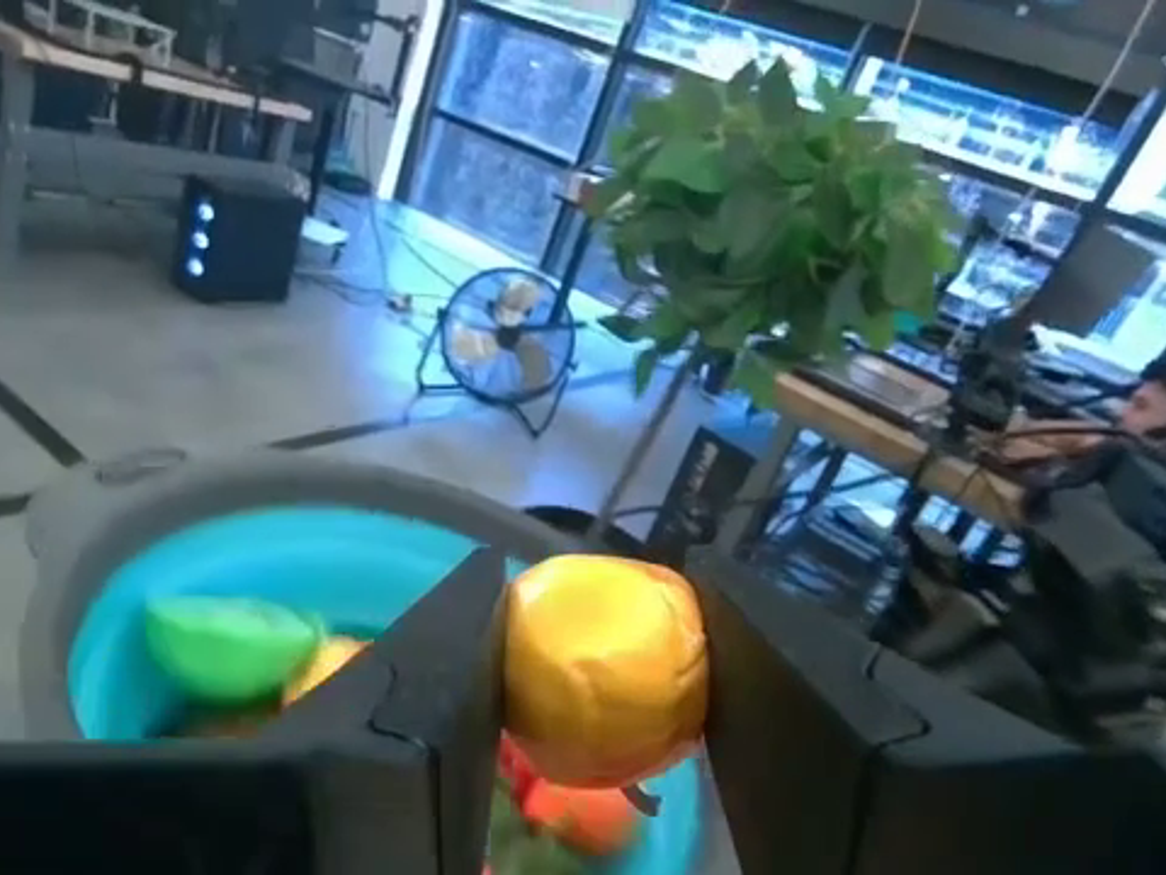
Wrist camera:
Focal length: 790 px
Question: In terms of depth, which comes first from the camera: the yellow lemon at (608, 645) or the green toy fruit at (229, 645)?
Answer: The yellow lemon.

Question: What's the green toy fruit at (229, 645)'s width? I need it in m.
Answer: 0.03 m.

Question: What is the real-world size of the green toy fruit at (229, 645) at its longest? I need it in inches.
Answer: 2 in.

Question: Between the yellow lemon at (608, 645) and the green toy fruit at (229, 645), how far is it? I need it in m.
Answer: 0.18 m.

